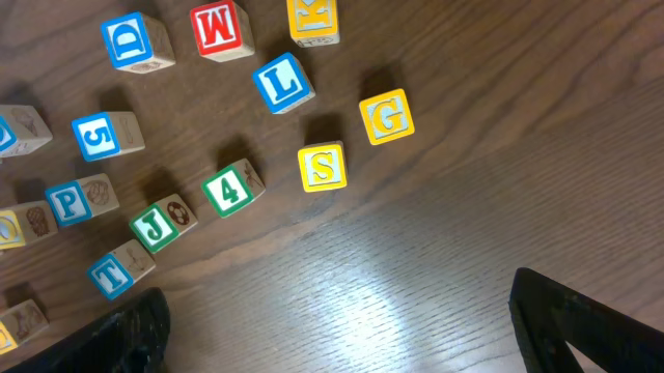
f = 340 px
Input: Of the point at 298,345 and the point at 564,173, which is a longer way from the camera?
Output: the point at 298,345
Input: Of the point at 19,290 and the point at 161,133, which is a longer way from the camera?
Output: the point at 19,290
Input: Of the point at 308,195 and the point at 40,346, which is a longer way from the camera?
Output: the point at 40,346
Input: Could you estimate how far the point at 635,171 is from the camera, in m?
Output: 0.240 m
Input: How far from the point at 564,173 is the point at 161,133, in m?
Output: 0.308 m
